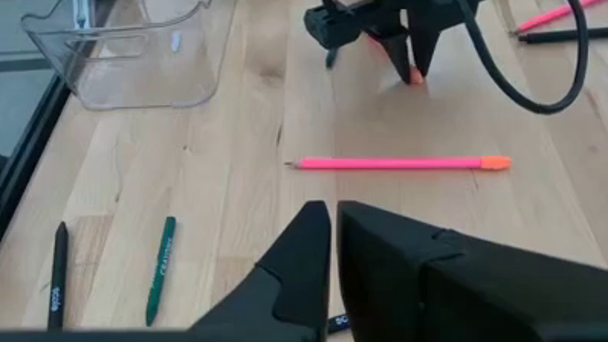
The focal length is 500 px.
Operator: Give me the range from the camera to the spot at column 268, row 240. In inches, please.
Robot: The camera is separated from the spot at column 268, row 240 by 15.6 inches.
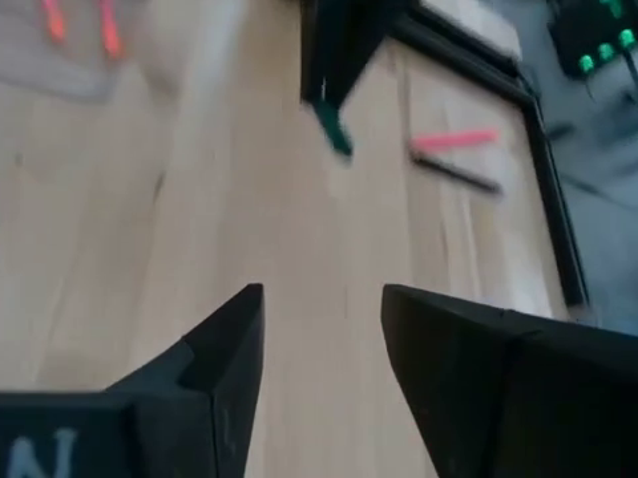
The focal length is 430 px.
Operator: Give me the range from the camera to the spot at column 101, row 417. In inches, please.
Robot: The camera is separated from the spot at column 101, row 417 by 1.3 inches.
